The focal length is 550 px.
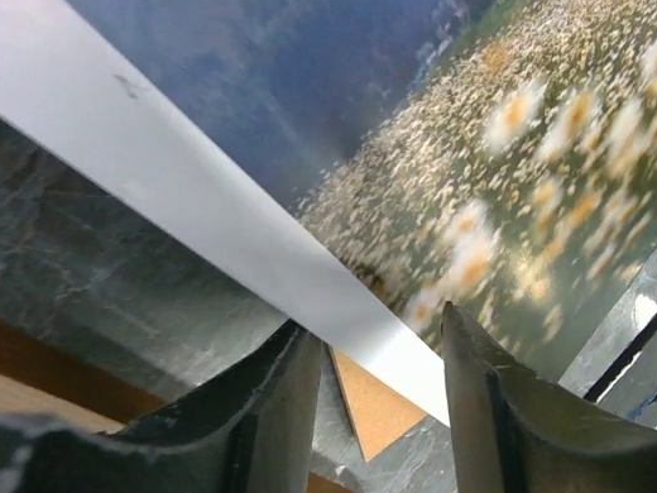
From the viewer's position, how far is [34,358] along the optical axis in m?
0.117

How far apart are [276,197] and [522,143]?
0.080 m

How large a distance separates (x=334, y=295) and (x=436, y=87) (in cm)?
6.0

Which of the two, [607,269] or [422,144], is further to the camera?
[607,269]

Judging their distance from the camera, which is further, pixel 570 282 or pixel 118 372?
pixel 570 282

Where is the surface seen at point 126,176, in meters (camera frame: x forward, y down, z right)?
(0.110, -0.013, -0.038)

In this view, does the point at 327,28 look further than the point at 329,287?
No

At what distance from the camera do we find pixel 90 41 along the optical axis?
0.312 feet

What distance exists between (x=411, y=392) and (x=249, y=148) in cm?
11.4

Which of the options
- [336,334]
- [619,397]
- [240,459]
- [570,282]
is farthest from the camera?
[619,397]

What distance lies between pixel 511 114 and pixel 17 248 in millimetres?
125

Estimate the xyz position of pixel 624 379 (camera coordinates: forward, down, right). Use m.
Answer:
(0.314, 0.081, 0.181)

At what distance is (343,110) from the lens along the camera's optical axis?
0.122 metres

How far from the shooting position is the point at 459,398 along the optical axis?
111 mm

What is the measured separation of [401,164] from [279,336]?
0.174ft

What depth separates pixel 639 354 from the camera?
311 mm

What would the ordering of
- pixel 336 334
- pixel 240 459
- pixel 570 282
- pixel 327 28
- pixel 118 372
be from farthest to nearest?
pixel 570 282, pixel 336 334, pixel 118 372, pixel 327 28, pixel 240 459

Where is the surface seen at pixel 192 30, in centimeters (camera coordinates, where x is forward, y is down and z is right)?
(10.1, -3.8, -2.4)

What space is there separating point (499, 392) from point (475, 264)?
9.5 cm

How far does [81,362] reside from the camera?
0.130 meters

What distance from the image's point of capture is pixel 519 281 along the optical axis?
197 mm

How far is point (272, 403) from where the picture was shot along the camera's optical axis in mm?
86

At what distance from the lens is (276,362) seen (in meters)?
0.104
